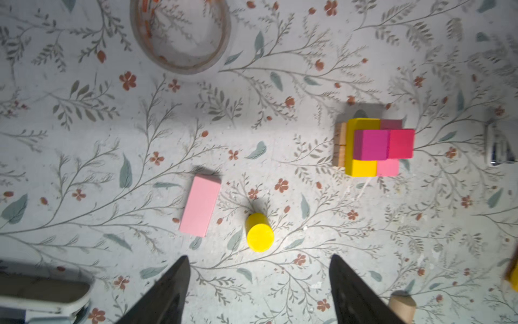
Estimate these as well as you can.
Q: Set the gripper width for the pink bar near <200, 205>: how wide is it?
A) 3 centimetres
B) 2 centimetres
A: A) 3 centimetres
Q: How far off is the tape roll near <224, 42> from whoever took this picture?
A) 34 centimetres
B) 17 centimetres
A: B) 17 centimetres
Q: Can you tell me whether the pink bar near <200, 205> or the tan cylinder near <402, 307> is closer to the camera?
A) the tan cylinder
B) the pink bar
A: B) the pink bar
